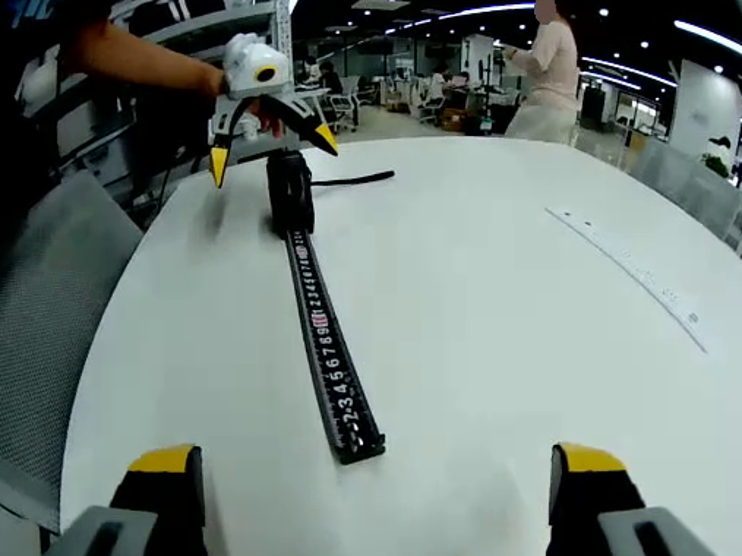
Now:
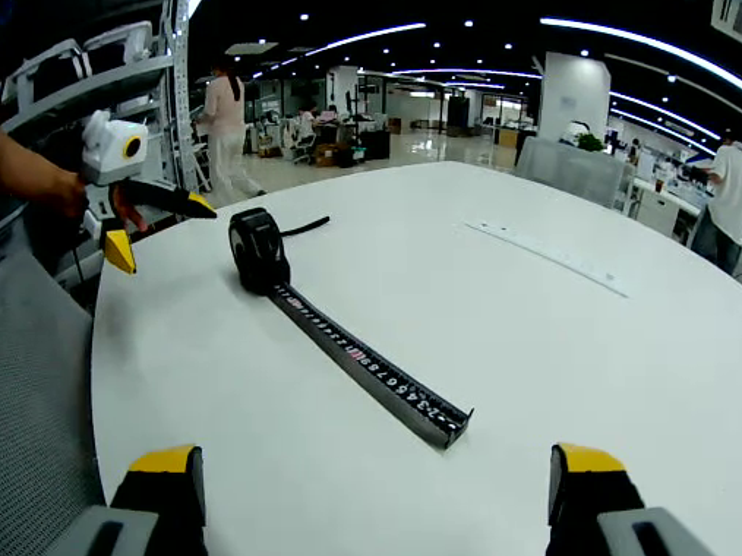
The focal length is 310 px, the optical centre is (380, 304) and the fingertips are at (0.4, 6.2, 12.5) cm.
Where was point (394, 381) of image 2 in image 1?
[336, 363]
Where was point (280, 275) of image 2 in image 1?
[304, 221]
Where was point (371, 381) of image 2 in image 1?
[313, 356]
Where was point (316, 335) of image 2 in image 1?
[299, 290]
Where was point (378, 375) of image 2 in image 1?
[323, 351]
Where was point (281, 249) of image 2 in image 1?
[307, 194]
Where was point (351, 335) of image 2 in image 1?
[329, 299]
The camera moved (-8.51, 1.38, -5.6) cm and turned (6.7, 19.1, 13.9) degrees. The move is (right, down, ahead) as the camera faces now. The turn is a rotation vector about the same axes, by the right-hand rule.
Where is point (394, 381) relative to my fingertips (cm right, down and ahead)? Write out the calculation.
Same point in image 1: (336, 363)
Lens distortion: small
Without the rotation = (336, 363) rotated by (-6.7, -19.1, -13.9) degrees = (242, 434)
Parallax in x = 242 - 394 = -152 px
Pixels from centre = 242 - 380 = -138 px
Depth = (focal length * move right - pixels from centre * move ahead) / parallax = (310 * (-8.51) - (-138) * (-5.6)) / (-152) = (-2638.1 - 772.8) / (-152) = -3410.9 / (-152) = 22.4 cm
Right of the camera = (x - centre x) * depth / focal length = (394 - 380) * 22.4 / 310 = 1.0 cm
Down from the camera = (y - centre y) * depth / focal length = (381 - 304) * 22.4 / 310 = 5.6 cm
Offset = (right, down, depth) - fingertips = (1.0, 5.6, 22.4) - (0.4, 6.2, 12.5) = (0.6, -0.6, 9.9) cm
Between the fingers? no
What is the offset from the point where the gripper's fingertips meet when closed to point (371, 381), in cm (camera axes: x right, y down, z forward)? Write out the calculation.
Same point in image 1: (313, 356)
Lens distortion: small
Without the rotation = (313, 356) rotated by (-6.7, -19.1, -13.9) degrees = (211, 435)
Parallax in x = 211 - 371 = -160 px
Pixels from centre = 211 - 380 = -169 px
Depth = (focal length * move right - pixels from centre * move ahead) / parallax = (310 * (-8.51) - (-169) * (-5.6)) / (-160) = (-2638.1 - 946.4) / (-160) = -3584.5 / (-160) = 22.4 cm
Right of the camera = (x - centre x) * depth / focal length = (371 - 380) * 22.4 / 310 = -0.7 cm
Down from the camera = (y - centre y) * depth / focal length = (381 - 304) * 22.4 / 310 = 5.6 cm
Offset = (right, down, depth) - fingertips = (-0.7, 5.6, 22.4) - (0.4, 6.2, 12.5) = (-1.1, -0.6, 9.9) cm
Between the fingers? no
